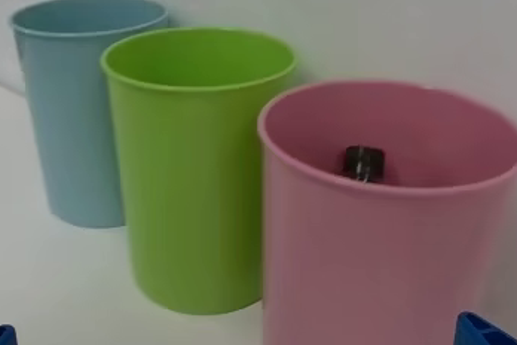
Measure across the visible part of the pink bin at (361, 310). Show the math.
Actual span ≈ 13.5 cm
Opposite edges: (265, 268), (485, 268)
Span in pixels = 485 - 265 = 220 px
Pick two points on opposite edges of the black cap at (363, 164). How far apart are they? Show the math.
Actual span ≈ 3.1 cm
Opposite edges: (343, 164), (384, 164)
Span in pixels = 384 - 343 = 41 px
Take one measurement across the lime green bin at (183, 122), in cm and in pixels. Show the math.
Actual span ≈ 26.4 cm
Opposite edges: (198, 28), (198, 313)
Span in pixels = 313 - 28 = 285 px
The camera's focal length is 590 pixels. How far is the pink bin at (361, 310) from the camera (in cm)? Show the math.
Distance from the camera = focal length × actual span / span in pixels = 590 × 13.5 / 220 = 36.2 cm
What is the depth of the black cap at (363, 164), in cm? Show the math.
Distance from the camera = focal length × actual span / span in pixels = 590 × 3.1 / 41 = 44.6 cm
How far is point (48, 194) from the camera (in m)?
0.664
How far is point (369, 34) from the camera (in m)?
0.490
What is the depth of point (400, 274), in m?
0.322
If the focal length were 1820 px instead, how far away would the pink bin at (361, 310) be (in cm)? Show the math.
Distance from the camera = focal length × actual span / span in pixels = 1820 × 13.5 / 220 = 111.7 cm
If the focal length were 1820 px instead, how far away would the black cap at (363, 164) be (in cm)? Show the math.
Distance from the camera = focal length × actual span / span in pixels = 1820 × 3.1 / 41 = 137.6 cm
